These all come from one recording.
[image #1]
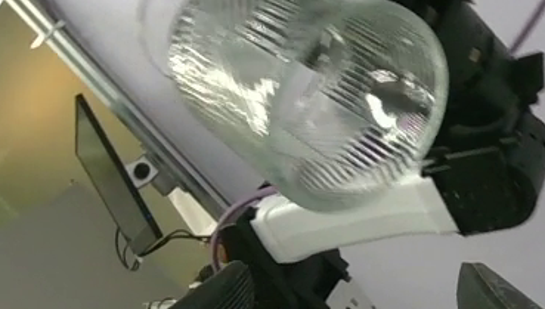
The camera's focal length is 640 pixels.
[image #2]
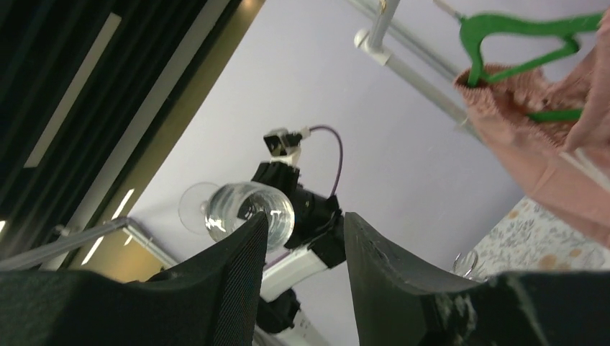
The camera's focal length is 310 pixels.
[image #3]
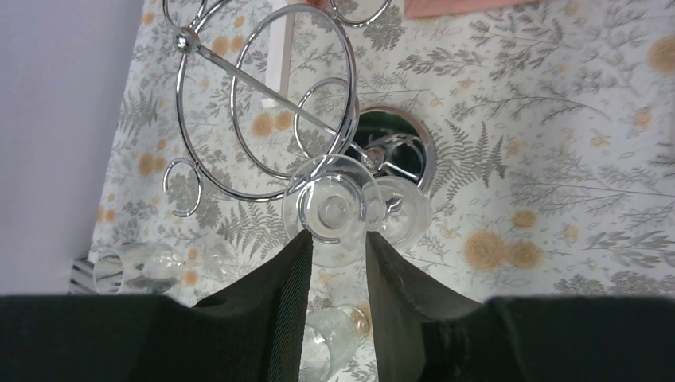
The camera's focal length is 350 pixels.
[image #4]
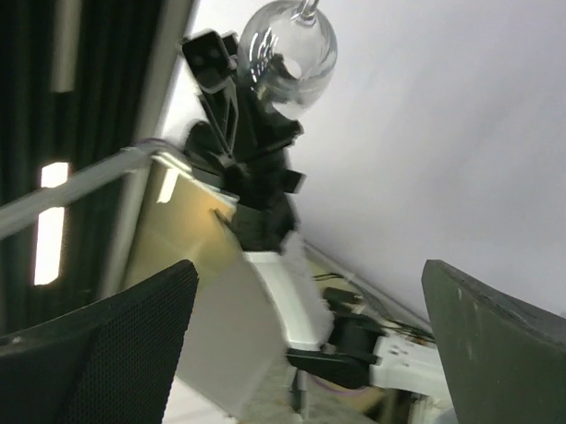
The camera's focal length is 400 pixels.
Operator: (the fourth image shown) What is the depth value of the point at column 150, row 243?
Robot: 3.77 m
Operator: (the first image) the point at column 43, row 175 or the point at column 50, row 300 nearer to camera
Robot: the point at column 50, row 300
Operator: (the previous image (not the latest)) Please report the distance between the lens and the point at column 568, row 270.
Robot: 0.36 m
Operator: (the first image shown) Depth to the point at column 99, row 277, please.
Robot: 2.65 m
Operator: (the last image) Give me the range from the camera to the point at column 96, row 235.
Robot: 3.48 m
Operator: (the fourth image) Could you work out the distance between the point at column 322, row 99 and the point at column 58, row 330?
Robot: 0.72 m
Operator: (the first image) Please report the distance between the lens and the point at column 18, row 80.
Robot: 3.15 m
